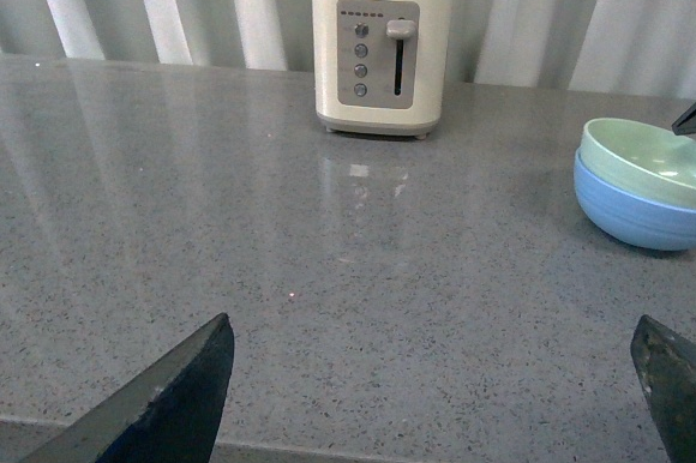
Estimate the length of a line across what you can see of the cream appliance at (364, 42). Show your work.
Real size ≈ 14.3 cm
Opposite edges: (314, 39), (447, 48)
Apparent size = √((447 − 314)² + (48 − 39)²) = 133 px
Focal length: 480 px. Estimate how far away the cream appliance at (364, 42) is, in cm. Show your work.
Distance = focal length × real size ÷ apparent size = 480 × 14.3 ÷ 133 = 51.6 cm
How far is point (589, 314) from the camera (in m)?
0.324
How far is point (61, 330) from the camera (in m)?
0.297
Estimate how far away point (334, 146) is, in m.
0.561
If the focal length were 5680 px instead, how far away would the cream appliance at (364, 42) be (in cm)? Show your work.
Distance = focal length × real size ÷ apparent size = 5680 × 14.3 ÷ 133 = 610.7 cm
